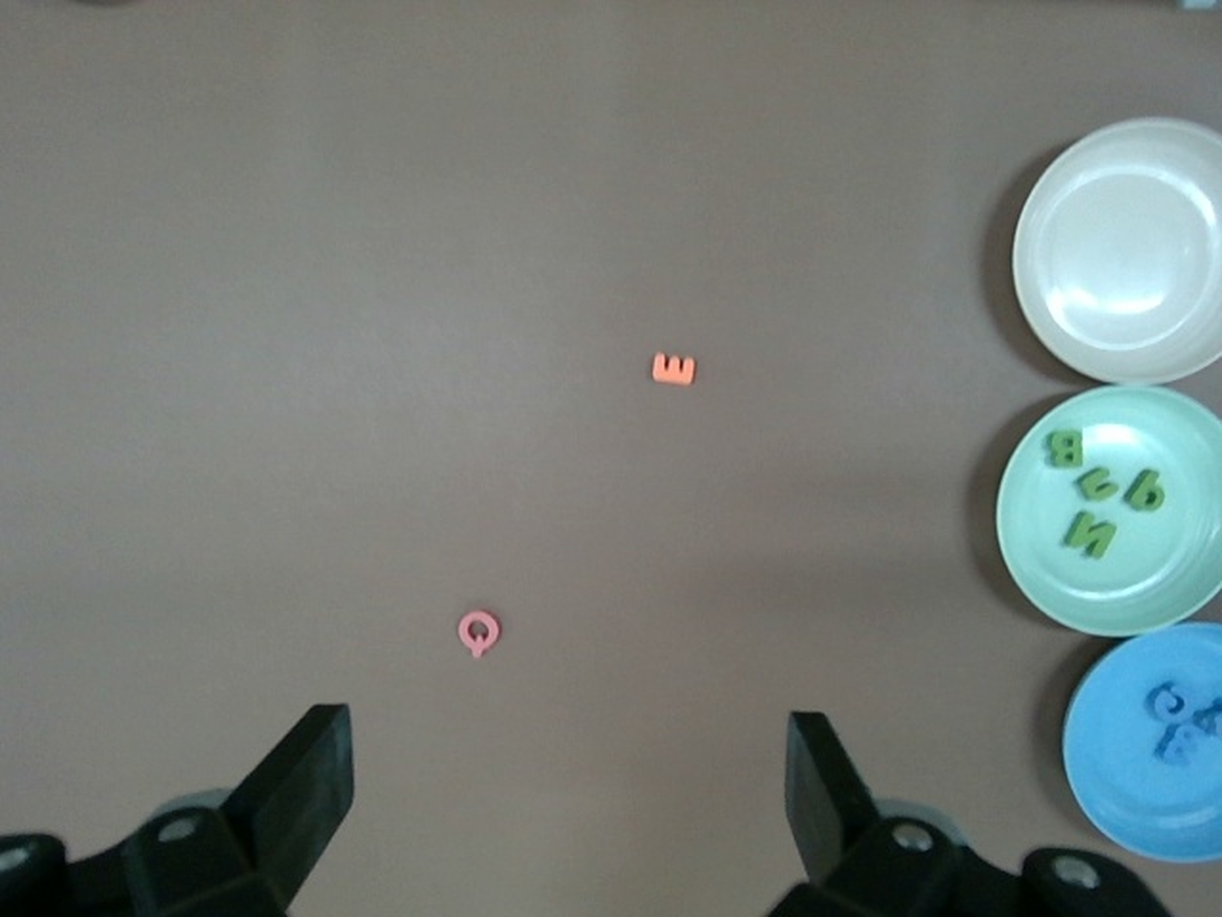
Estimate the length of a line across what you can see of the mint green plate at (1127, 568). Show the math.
Real size ≈ 19.7 cm
Edge pixels: (1109, 386), (1109, 635)
Size in pixels = 635 - 386 = 249 px
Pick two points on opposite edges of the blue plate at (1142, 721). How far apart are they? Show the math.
Real size ≈ 17.6 cm
Edge pixels: (1142, 637), (1142, 853)
Size in pixels = 853 - 637 = 216 px
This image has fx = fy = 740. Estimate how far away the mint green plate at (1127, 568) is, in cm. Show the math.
Depth = focal length · real size / size in pixels = 740 · 19.7 / 249 = 58.5 cm
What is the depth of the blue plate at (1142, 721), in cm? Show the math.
Depth = focal length · real size / size in pixels = 740 · 17.6 / 216 = 60.3 cm
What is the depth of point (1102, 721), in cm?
59.9
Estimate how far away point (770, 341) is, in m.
0.60
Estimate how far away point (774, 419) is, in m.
0.60
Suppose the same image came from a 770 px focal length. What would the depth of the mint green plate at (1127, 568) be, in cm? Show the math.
Depth = focal length · real size / size in pixels = 770 · 19.7 / 249 = 60.9 cm
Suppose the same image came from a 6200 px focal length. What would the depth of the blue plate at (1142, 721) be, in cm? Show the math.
Depth = focal length · real size / size in pixels = 6200 · 17.6 / 216 = 505.2 cm
